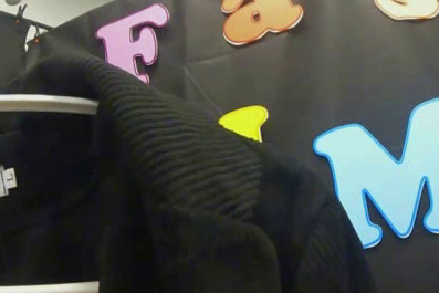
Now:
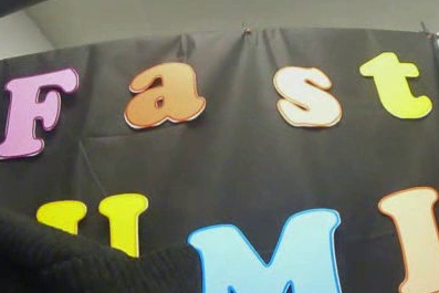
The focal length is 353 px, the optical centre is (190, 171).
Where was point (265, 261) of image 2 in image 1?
[396, 158]
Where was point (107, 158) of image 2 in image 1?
[216, 78]
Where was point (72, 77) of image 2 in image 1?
[161, 11]
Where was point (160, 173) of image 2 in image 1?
[271, 84]
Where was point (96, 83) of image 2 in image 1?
[187, 12]
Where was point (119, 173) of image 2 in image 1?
[231, 90]
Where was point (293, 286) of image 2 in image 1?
[429, 183]
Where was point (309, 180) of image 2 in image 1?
[424, 71]
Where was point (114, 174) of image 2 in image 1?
[226, 92]
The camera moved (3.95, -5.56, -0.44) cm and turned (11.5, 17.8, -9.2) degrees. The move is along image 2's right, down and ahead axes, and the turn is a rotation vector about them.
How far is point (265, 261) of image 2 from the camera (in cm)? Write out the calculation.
In image 1: (396, 158)
Lens distortion: too large to triangulate
Depth ≈ 70.8 cm
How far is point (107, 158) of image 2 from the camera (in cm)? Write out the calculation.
In image 1: (216, 78)
Lens distortion: too large to triangulate
Depth ≈ 87.4 cm
